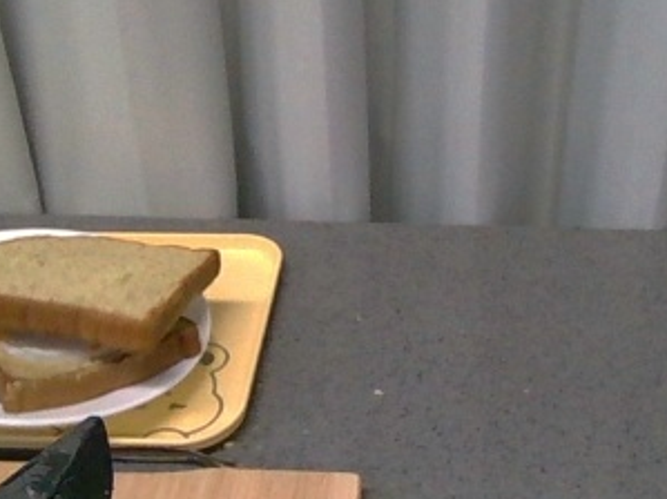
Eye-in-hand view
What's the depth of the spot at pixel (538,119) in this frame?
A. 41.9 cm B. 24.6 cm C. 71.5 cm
C
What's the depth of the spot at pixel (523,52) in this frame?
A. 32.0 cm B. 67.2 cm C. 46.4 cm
B
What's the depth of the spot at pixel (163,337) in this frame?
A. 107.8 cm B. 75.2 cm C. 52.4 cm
C
